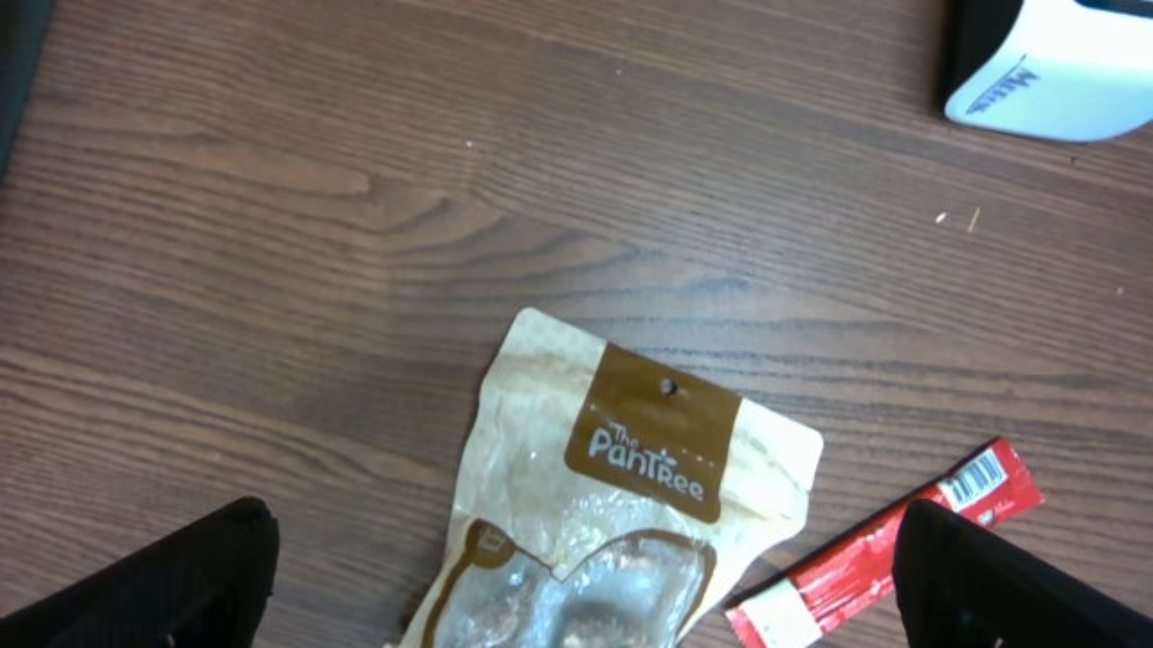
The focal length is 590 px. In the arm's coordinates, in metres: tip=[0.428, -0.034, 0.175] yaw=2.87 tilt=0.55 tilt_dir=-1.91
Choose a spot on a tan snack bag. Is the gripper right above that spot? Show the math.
Tan snack bag: pixel (635, 479)
Going straight down, the gripper lands at: (559, 437)
Offset right in the image ≈ 0.032 m
Offset up in the image ≈ -0.017 m
Image right, in the arm's axes = (cos(yaw), sin(yaw)) = (cos(2.87), sin(2.87)) = (-0.963, 0.268)
Image up, in the arm's axes = (-sin(yaw), cos(yaw)) = (-0.268, -0.963)
Move = offset right * image right + offset up * image up = 0.032 * (-0.963, 0.268) + (-0.017) * (-0.268, -0.963) = (-0.026, 0.025) m
Goal = tip + move = (0.428, -0.034) + (-0.026, 0.025) = (0.402, -0.009) m
Length of the move = sqrt((-0.026)^2 + 0.025^2) = 0.036 m
Lined up (within 0.02 m)? 0.036 >= 0.02, so no
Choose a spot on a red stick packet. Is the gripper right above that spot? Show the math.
Red stick packet: pixel (838, 582)
Going straight down, the gripper lands at: (559, 437)
Offset right in the image ≈ 0.129 m
Offset up in the image ≈ -0.068 m
Image right, in the arm's axes = (cos(yaw), sin(yaw)) = (cos(2.87), sin(2.87)) = (-0.963, 0.268)
Image up, in the arm's axes = (-sin(yaw), cos(yaw)) = (-0.268, -0.963)
Move = offset right * image right + offset up * image up = 0.129 * (-0.963, 0.268) + (-0.068) * (-0.268, -0.963) = (-0.106, 0.100) m
Goal = tip + move = (0.428, -0.034) + (-0.106, 0.100) = (0.322, 0.066) m
Length of the move = sqrt((-0.106)^2 + 0.100^2) = 0.146 m
Lined up (within 0.02 m)? 0.146 >= 0.02, so no
